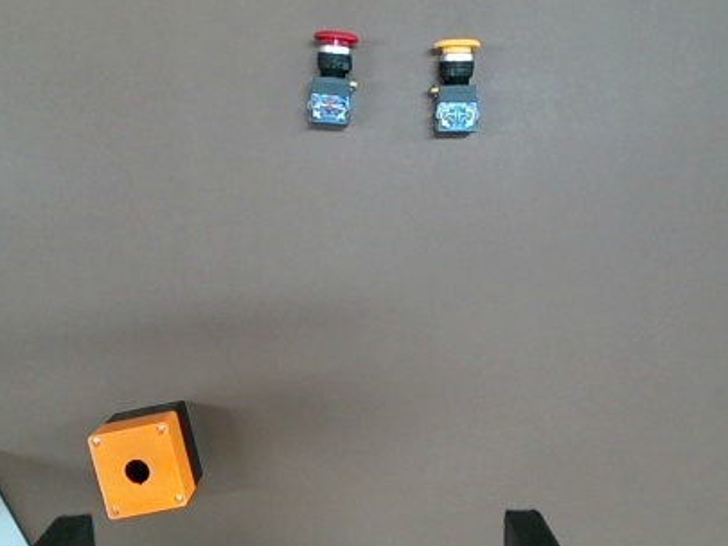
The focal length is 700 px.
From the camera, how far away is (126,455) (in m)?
0.591

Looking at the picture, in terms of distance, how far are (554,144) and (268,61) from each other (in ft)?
0.860

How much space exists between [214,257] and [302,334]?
107mm

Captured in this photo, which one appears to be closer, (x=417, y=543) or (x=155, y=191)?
(x=155, y=191)

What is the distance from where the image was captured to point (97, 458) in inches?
23.32

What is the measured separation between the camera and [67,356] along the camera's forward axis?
25.36 inches

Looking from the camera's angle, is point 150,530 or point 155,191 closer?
point 155,191

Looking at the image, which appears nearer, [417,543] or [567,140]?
[567,140]

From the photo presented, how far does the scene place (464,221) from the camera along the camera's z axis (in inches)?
24.68

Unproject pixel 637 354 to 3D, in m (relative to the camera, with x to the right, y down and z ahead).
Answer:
(0.250, 0.075, 0.643)

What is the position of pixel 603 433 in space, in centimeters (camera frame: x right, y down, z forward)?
(22.3, 15.0, 65.3)

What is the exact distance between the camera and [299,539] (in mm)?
668

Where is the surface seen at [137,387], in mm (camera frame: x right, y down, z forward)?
(-213, 107, 648)

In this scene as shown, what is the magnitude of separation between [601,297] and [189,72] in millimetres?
421

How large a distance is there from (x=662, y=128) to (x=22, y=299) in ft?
1.969

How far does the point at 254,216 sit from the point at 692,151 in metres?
0.393

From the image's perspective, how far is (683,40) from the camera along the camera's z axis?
60.5cm

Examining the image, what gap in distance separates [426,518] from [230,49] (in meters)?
0.470

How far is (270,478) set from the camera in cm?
66.0

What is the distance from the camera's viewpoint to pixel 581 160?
24.39 inches

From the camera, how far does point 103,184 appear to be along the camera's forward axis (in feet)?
2.046
